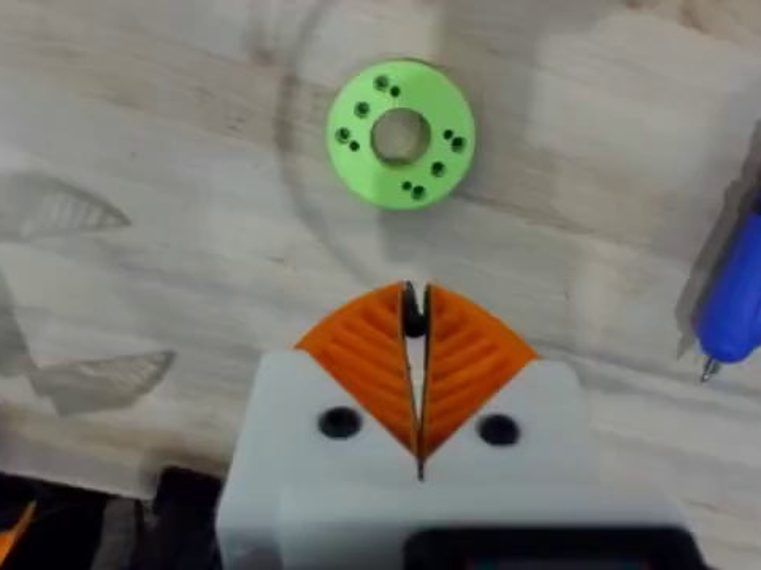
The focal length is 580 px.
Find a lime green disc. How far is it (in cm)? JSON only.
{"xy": [401, 135], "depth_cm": 36.1}
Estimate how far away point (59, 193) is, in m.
0.373
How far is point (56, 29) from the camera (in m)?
0.334
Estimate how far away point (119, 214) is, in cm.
38.0
